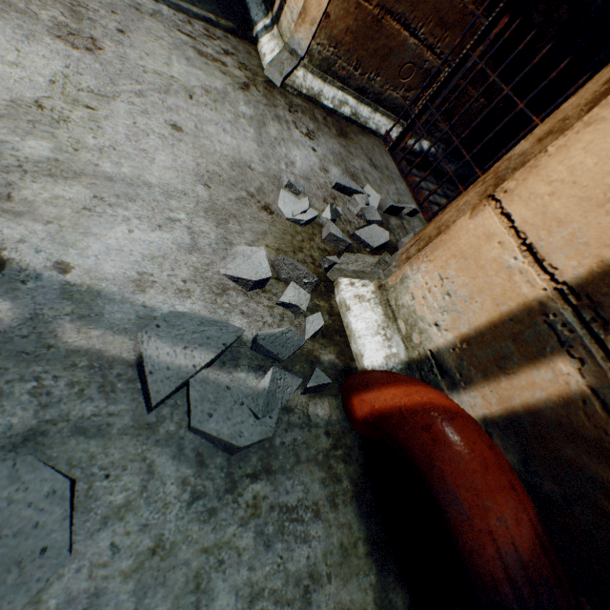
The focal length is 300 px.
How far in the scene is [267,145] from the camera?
1.60 meters

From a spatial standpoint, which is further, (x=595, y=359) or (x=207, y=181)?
(x=207, y=181)

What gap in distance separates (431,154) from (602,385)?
2.84m

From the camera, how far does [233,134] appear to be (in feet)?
4.88

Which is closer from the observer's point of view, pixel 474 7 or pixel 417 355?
pixel 417 355

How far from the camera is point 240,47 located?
6.88ft

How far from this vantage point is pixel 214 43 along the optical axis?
75.6 inches

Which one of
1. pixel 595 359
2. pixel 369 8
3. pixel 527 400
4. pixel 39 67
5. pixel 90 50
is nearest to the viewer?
pixel 595 359

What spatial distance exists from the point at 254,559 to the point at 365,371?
59cm

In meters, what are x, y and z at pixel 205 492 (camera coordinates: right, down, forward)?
(-0.22, 0.42, 0.68)

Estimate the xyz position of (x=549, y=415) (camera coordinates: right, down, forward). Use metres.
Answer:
(0.56, 0.25, 0.70)

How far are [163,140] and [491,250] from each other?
1.25 meters

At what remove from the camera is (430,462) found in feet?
2.36

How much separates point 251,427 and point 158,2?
2.47m

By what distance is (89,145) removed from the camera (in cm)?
102

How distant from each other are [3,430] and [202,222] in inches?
30.3

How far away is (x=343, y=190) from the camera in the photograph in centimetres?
173

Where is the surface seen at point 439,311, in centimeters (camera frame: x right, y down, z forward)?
(42, 2, 96)

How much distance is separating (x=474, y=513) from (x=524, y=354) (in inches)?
15.2

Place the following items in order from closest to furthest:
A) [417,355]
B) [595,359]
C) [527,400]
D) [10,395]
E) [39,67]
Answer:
[10,395], [595,359], [527,400], [417,355], [39,67]

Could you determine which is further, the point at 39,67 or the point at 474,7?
the point at 474,7

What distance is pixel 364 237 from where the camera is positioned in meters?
1.53

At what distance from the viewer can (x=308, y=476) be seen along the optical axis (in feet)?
2.69
